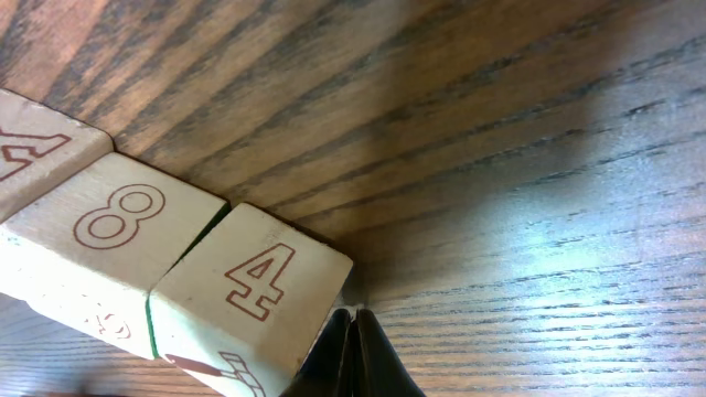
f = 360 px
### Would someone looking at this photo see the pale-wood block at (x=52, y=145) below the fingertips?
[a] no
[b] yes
a

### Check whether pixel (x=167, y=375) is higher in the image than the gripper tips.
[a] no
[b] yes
a

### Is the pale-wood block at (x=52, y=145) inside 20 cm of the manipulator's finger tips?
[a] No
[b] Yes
b

